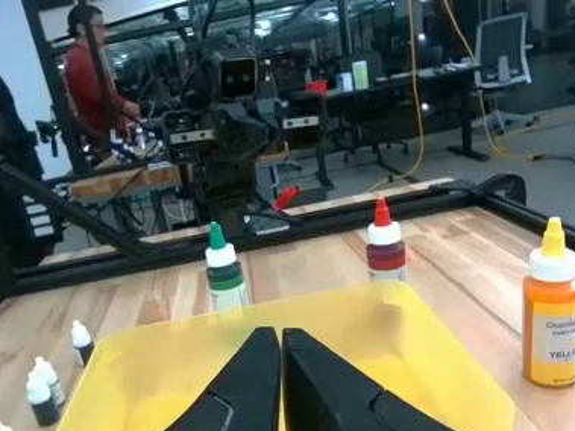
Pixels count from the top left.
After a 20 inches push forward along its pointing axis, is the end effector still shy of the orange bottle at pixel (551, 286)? Nope
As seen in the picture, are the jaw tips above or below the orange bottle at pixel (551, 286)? Below
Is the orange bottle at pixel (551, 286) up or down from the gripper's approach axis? Down
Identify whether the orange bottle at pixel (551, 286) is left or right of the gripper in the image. Right
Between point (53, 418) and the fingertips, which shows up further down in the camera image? Point (53, 418)
